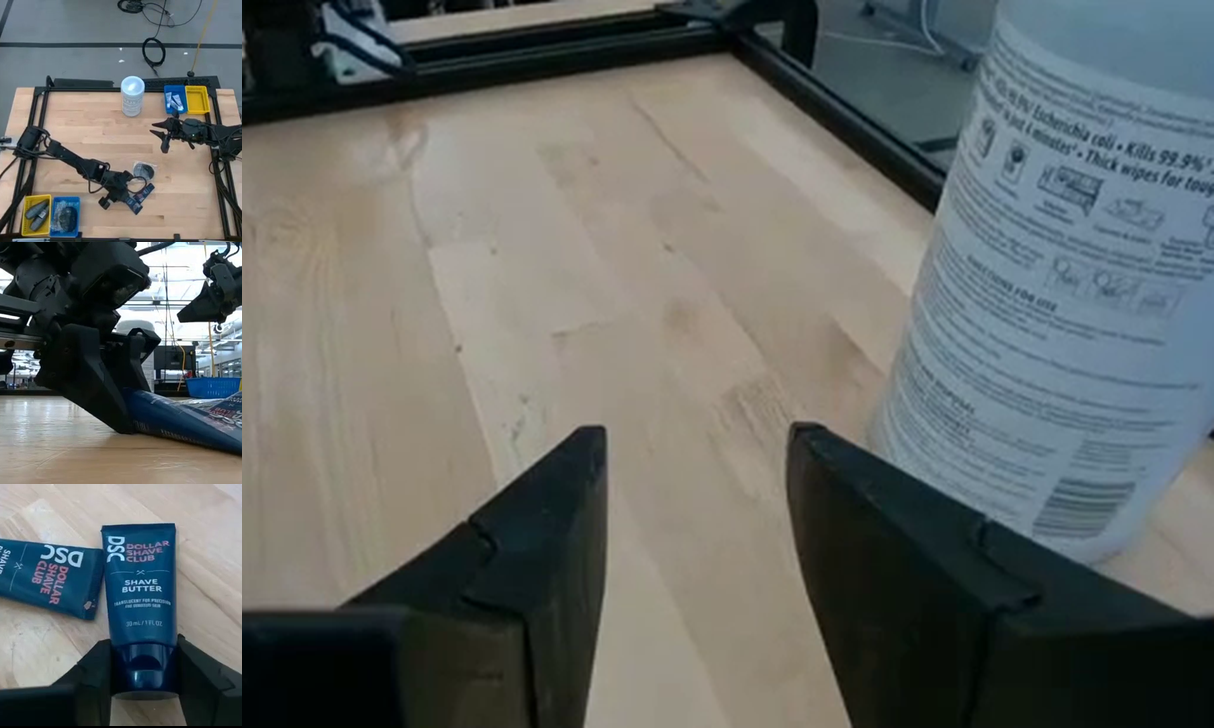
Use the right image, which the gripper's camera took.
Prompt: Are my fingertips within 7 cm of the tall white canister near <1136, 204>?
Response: Nope

